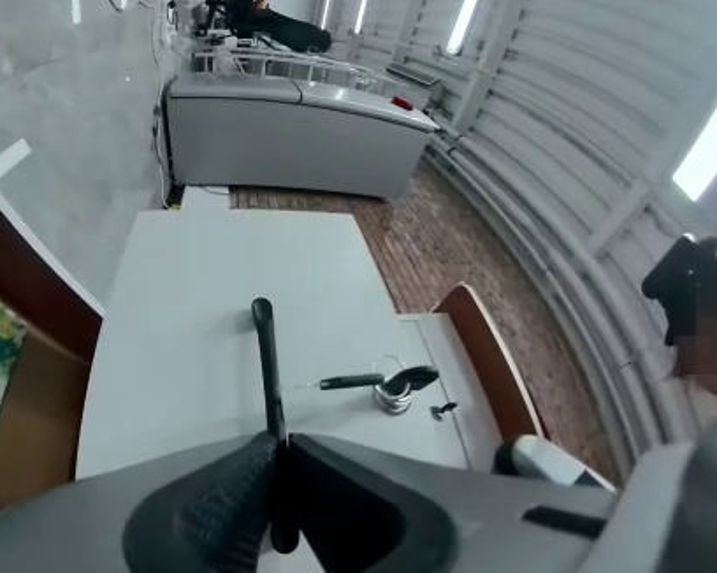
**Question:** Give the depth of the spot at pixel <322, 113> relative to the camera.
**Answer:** About 125.1 centimeters from the camera.

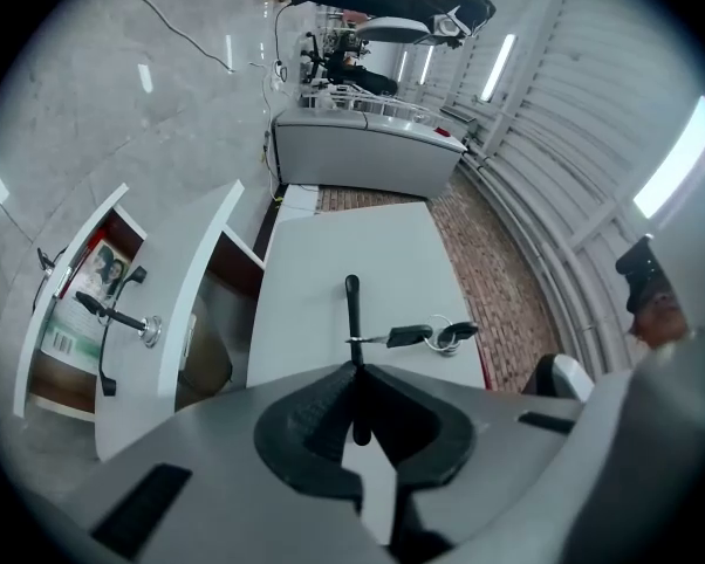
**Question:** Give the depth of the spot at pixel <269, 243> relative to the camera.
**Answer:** About 101.4 centimeters from the camera.

